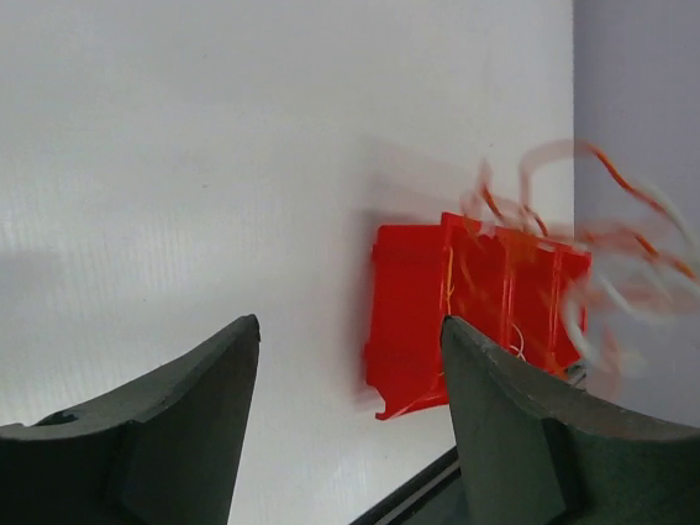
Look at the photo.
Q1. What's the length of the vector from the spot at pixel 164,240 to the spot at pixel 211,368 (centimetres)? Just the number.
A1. 21.9

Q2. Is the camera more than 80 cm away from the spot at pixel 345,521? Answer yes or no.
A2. No.

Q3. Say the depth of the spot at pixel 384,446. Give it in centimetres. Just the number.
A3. 46.4

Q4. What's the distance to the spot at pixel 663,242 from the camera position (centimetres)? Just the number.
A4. 76.3

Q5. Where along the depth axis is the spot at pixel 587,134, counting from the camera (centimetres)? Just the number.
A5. 81.7

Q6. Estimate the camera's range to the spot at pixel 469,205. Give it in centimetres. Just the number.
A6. 56.2

